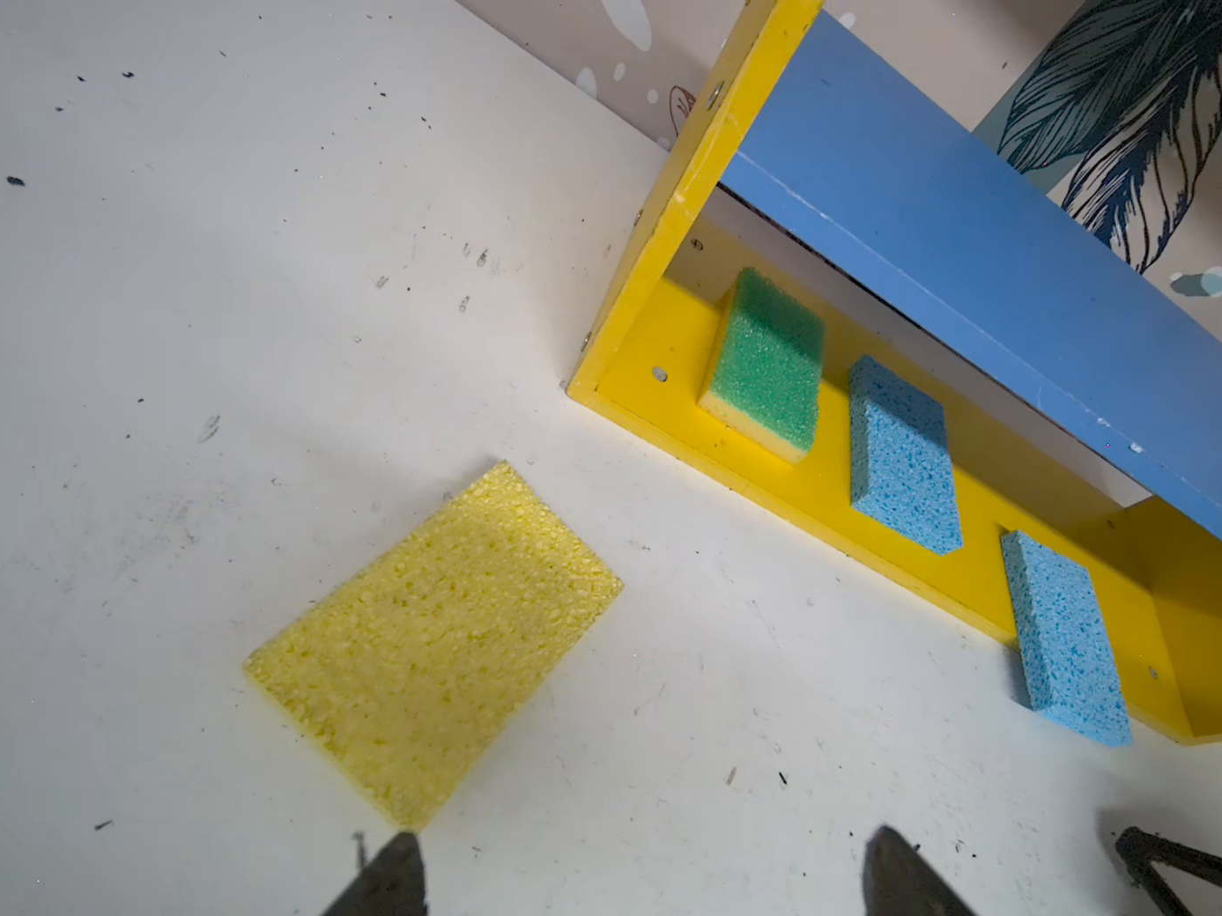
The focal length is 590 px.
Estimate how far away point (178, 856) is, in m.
0.17
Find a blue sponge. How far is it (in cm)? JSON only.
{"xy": [900, 449], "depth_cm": 38.7}
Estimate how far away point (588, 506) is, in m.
0.29
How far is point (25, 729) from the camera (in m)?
0.17
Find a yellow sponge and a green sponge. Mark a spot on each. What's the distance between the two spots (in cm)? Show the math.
Yellow sponge: at (407, 669), depth ≈ 20.8 cm
Green sponge: at (765, 365), depth ≈ 35.2 cm
Offset across the image ≈ 20.5 cm
Depth offset = 35.2 − 20.8 = 14.4 cm
Straight-line distance = √(offset across the image² + depth offset²) = √(20.5² + 14.4²) = 25.1 cm
